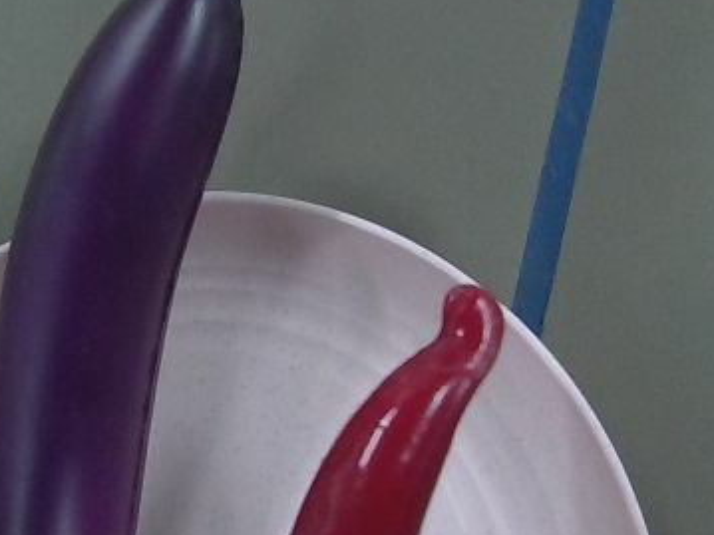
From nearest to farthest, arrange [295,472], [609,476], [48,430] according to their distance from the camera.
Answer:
1. [48,430]
2. [609,476]
3. [295,472]

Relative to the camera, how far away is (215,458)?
0.830 ft

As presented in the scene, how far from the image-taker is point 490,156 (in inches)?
11.03

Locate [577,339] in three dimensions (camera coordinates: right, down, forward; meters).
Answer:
(0.062, 0.020, 0.269)

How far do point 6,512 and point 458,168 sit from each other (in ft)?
0.517

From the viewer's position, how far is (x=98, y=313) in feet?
0.683

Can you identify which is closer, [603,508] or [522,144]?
[603,508]

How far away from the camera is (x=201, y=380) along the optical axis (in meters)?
0.256

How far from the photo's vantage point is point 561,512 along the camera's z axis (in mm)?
242

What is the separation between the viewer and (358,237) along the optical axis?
246mm

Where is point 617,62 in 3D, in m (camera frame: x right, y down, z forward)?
(0.077, -0.061, 0.286)

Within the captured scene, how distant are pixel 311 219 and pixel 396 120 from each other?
54 mm

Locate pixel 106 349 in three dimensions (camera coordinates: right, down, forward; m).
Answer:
(-0.058, 0.019, 0.209)

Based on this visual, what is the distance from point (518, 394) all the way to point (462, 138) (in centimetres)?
8.1

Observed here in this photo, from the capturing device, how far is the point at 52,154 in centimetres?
21.3

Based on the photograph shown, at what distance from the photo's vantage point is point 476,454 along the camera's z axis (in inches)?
9.89

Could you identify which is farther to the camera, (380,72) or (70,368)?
(380,72)

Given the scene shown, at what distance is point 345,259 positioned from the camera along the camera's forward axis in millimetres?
250

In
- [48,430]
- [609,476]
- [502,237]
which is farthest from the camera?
[502,237]

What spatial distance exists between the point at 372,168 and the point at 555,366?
3.21 inches

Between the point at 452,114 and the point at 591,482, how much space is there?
0.113m

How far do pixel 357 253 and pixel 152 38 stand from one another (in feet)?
0.255

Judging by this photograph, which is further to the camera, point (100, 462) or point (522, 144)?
point (522, 144)
